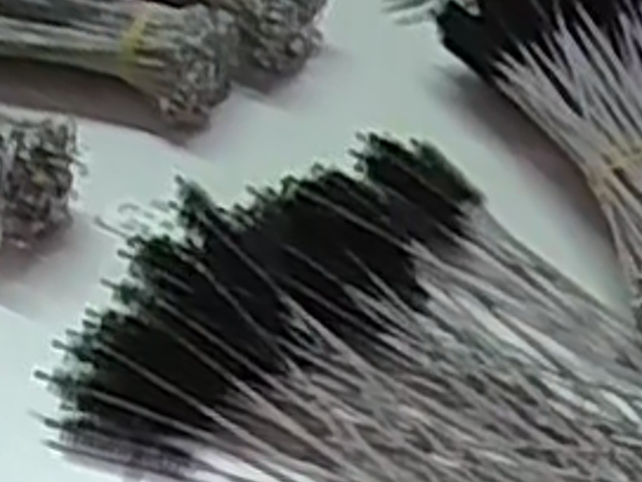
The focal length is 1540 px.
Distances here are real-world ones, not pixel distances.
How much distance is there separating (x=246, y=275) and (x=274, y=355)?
0.036 metres

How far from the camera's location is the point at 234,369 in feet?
1.728

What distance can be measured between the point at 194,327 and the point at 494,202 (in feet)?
0.452

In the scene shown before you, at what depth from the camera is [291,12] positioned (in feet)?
2.240

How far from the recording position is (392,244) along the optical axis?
1.876 feet

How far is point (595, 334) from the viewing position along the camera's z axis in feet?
1.799

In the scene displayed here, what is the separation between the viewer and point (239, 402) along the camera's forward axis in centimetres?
52.2

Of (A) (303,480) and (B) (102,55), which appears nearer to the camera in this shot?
(A) (303,480)

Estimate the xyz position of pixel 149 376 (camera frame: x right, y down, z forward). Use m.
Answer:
(-0.059, 0.047, 0.528)

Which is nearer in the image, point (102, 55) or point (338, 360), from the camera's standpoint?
point (338, 360)

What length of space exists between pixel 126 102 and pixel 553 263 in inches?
8.08

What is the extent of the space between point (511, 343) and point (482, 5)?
187mm

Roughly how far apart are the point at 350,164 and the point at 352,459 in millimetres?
140

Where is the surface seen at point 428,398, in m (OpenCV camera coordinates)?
(0.036, 0.053, 0.522)

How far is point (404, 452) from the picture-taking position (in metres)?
0.507

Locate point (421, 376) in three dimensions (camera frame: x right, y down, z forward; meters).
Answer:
(0.034, 0.047, 0.530)

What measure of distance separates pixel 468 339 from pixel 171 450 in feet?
0.370

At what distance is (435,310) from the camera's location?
55.7cm

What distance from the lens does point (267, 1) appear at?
2.217 feet

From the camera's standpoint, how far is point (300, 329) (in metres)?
0.534
